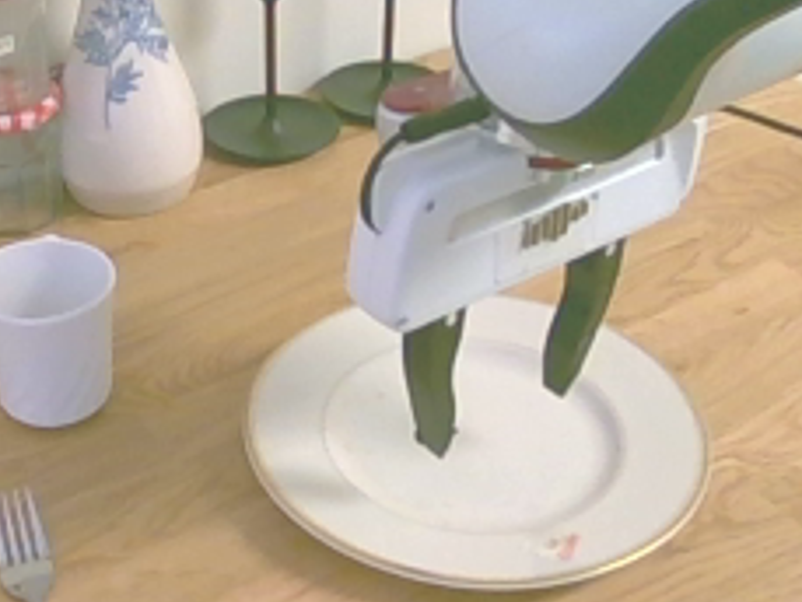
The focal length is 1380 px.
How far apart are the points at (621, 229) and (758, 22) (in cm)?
27.2
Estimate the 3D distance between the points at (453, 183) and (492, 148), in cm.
2.7
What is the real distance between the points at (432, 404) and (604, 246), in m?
0.115
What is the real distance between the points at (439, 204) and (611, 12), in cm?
17.2
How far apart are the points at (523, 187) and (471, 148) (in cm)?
3.7
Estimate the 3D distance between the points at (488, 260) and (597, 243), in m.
0.074
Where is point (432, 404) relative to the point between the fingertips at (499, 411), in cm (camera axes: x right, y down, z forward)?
-4.1, -0.5, -4.5
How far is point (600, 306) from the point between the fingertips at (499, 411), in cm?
7.5
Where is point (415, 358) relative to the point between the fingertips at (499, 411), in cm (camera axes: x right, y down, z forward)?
-5.0, -2.7, -5.2
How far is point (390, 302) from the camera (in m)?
0.598
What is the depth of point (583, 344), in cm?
71.4
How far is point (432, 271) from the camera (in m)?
0.603
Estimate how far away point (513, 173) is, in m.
0.601
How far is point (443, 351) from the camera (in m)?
0.648
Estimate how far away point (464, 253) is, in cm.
60.9
